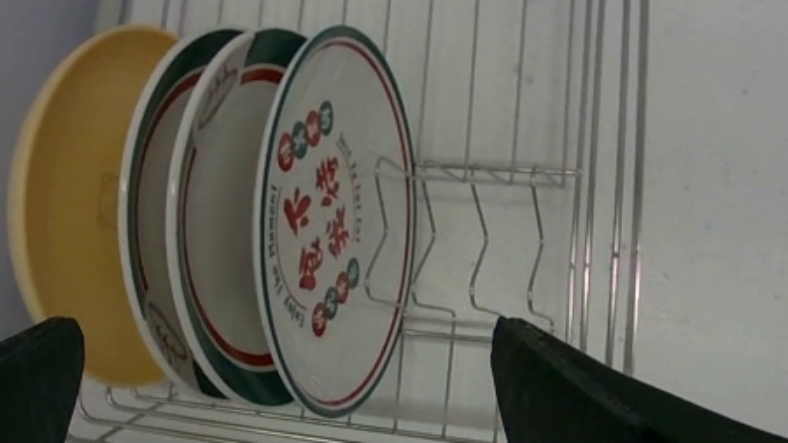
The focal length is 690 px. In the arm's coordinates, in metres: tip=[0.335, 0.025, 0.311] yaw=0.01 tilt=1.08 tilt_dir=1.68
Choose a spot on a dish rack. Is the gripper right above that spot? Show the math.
Dish rack: pixel (499, 51)
Where the gripper would land: (383, 362)
Gap right in the picture ≈ 0.080 m
Gap up in the picture ≈ 0.208 m
Picture right, in the arm's axes = (cos(yaw), sin(yaw)) = (cos(0.01), sin(0.01)) = (1.000, 0.010)
Picture up, in the arm's axes = (-sin(yaw), cos(yaw)) = (-0.010, 1.000)
Move = gap right × picture right + gap up × picture up = 0.080 × (1.000, 0.010) + 0.208 × (-0.010, 1.000) = (0.078, 0.209) m
Goal = tip + move = (0.335, 0.025) + (0.078, 0.209) = (0.413, 0.234) m
Distance to move = √(0.078² + 0.209²) = 0.223 m
Lined up (within 0.02 m)? 0.223 ≥ 0.02, so no
